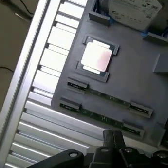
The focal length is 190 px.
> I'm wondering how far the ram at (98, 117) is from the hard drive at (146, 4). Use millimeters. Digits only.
191
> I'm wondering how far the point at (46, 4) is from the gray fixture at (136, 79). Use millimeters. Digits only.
200
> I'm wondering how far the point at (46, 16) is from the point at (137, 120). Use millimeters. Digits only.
234
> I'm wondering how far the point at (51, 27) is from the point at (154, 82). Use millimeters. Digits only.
199
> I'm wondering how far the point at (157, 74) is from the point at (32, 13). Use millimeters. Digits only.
1054
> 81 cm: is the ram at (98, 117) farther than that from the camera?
Nope.
